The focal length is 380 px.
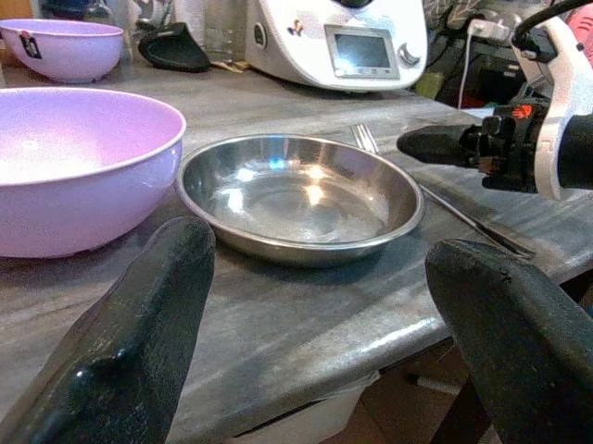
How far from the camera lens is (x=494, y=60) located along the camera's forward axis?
0.732 m

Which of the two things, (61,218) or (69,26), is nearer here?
(61,218)

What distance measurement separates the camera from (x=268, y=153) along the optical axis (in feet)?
0.960

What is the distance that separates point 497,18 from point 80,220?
2.653 ft

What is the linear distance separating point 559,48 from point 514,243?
123mm

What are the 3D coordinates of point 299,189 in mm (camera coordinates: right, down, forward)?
(0, -24, 284)

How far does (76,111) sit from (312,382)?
224 mm

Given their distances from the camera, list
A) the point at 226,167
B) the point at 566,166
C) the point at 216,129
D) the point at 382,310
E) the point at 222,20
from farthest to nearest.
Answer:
1. the point at 222,20
2. the point at 216,129
3. the point at 226,167
4. the point at 566,166
5. the point at 382,310

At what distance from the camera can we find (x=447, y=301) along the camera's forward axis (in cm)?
9.5

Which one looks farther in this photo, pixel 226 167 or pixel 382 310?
pixel 226 167

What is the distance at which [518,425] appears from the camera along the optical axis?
2.70 inches

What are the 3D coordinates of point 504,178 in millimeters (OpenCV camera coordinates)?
(141, -29, 259)

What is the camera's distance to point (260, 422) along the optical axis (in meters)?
0.149

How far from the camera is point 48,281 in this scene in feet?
0.604

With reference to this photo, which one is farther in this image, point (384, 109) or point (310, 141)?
point (384, 109)

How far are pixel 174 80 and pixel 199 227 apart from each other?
52.9 cm

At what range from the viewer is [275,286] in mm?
199

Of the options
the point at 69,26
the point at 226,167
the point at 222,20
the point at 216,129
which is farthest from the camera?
the point at 222,20

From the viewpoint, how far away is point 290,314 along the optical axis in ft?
0.603

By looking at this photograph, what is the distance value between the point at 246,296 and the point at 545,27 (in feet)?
0.782

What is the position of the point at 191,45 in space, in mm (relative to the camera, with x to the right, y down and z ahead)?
(-175, -282, 606)

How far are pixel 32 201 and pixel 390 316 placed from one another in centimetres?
16.6

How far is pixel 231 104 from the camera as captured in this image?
1.561 ft
